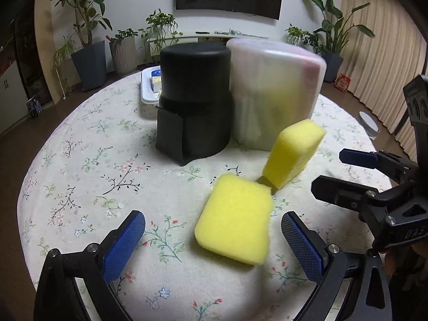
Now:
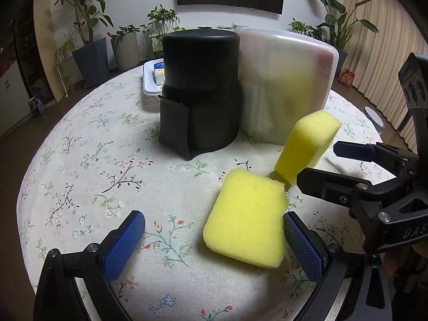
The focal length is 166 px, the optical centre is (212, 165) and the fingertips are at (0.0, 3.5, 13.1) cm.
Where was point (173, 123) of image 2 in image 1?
[169, 132]
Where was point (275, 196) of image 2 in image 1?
[262, 199]
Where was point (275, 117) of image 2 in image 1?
[263, 126]
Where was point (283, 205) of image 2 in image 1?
[269, 207]
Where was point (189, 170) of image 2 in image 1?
[183, 174]
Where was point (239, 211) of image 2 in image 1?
[228, 212]
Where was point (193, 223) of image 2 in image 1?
[186, 223]
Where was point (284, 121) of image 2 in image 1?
[272, 130]
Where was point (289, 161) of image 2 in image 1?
[275, 167]
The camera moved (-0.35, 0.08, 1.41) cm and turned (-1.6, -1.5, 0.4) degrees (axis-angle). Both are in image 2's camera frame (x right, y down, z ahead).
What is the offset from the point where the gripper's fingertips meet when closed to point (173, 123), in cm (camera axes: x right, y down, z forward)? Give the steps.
Same point in image 1: (169, 132)
Lens distortion: small
Corrected for the turn = (169, 132) rotated by (1.6, 1.5, -0.4) degrees = (173, 128)
Disparity in y = 128 - 123 = 5 px, too small to triangulate
Depth by eye: about 14.8 cm
Right of the camera: about -3.6 cm
Down from the camera: about -3.9 cm
Offset = (right, down, depth) - fingertips = (-3.6, -3.9, 14.8) - (0.0, 3.5, 13.1) = (-3.6, -7.4, 1.7) cm
Between the fingers? no
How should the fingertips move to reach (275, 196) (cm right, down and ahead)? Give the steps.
Same point in image 1: (262, 199)
Lens distortion: small
Corrected for the turn = (262, 199) rotated by (1.6, 1.5, -0.4) degrees = (267, 194)
Disparity in x = 267 - 275 = -8 px, too small to triangulate
Depth by eye: about 11.6 cm
Right of the camera: about 4.8 cm
Down from the camera: about 2.3 cm
Offset = (right, down, depth) - fingertips = (4.8, 2.3, 11.6) - (0.0, 3.5, 13.1) = (4.8, -1.2, -1.5) cm
Between the fingers? maybe
